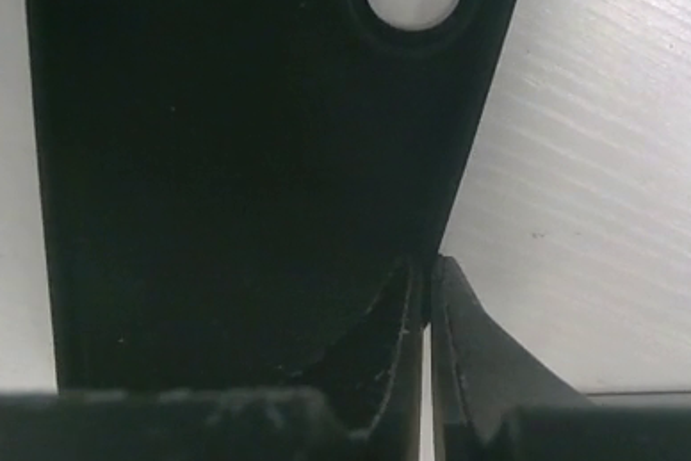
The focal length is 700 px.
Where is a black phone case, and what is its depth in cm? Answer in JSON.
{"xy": [255, 146], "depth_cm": 13.8}
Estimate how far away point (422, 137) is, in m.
0.138
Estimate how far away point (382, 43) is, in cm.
12.7
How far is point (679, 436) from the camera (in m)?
0.033
